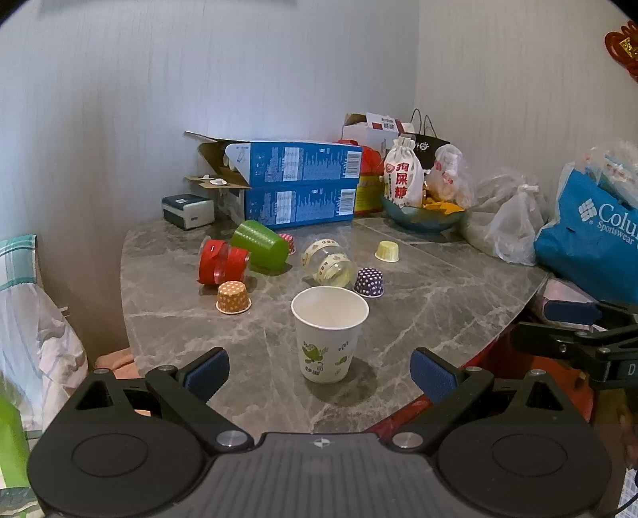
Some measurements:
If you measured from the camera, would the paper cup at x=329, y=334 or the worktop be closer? the paper cup
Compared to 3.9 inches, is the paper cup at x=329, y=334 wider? no
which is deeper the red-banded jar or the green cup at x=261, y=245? the green cup
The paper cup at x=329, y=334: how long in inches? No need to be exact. around 4 inches
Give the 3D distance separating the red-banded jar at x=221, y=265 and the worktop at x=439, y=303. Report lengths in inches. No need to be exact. around 13 inches
